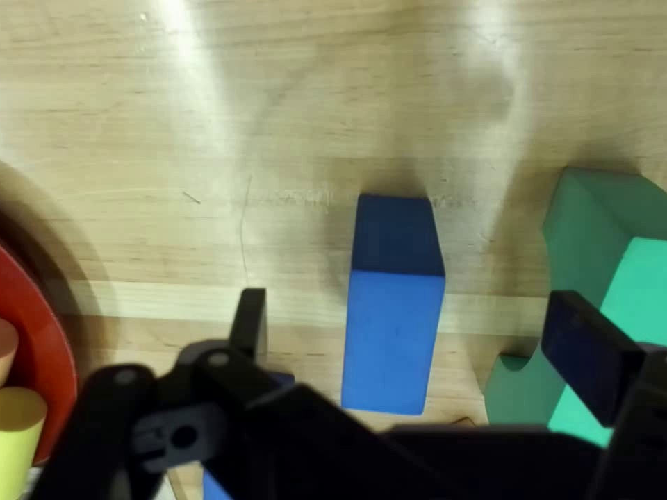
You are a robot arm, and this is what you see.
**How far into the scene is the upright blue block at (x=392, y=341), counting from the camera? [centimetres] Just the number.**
19.4

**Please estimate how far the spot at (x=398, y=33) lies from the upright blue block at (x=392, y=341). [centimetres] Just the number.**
13.1

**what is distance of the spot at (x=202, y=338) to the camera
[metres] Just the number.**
0.312

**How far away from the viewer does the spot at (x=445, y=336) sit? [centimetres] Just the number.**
29.5

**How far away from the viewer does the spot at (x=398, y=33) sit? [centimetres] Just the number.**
22.1

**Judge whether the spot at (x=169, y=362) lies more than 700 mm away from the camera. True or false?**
false

